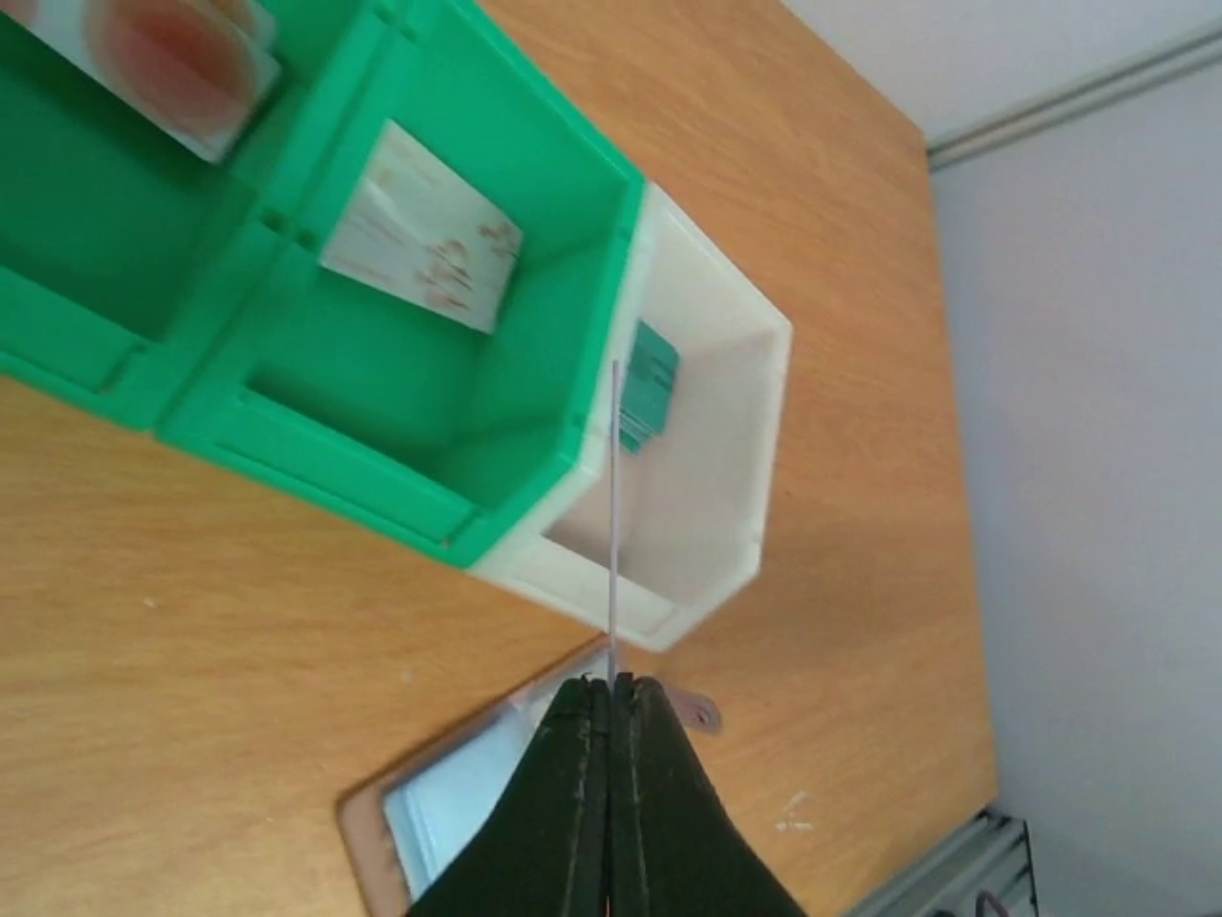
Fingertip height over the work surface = 21 centimeters
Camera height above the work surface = 28 centimeters
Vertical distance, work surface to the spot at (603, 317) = 8 centimeters
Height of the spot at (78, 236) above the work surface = 0 centimeters
